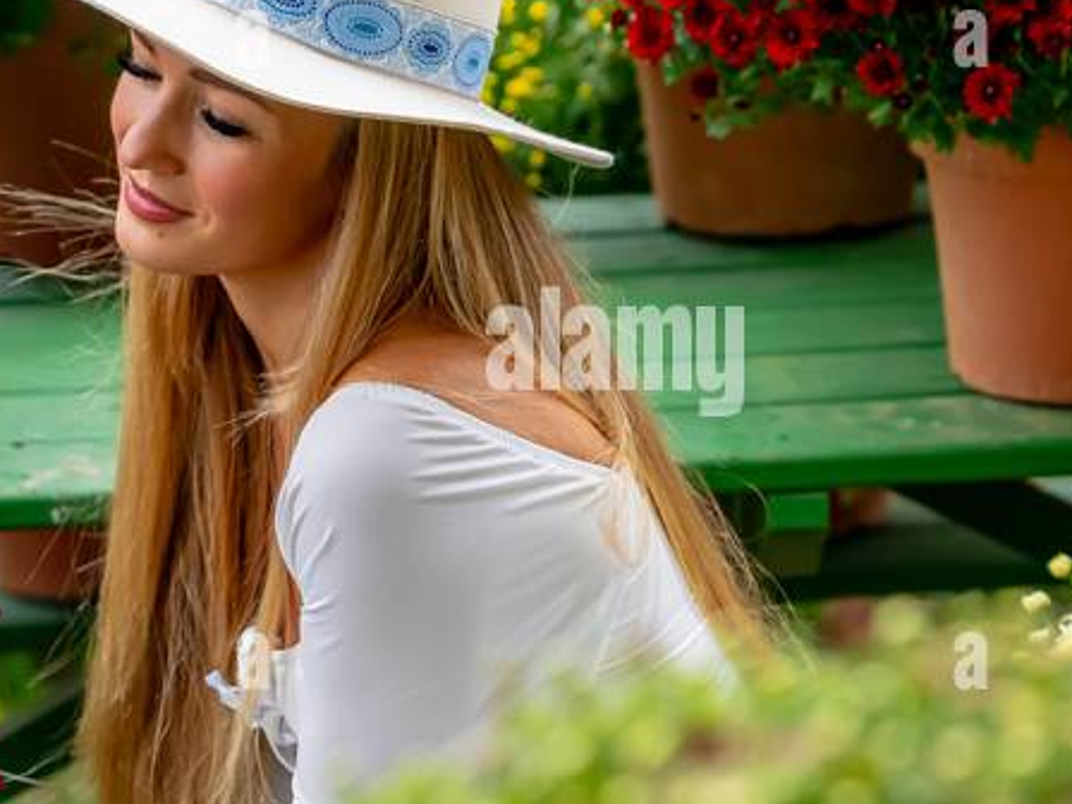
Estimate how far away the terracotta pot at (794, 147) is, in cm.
414.8
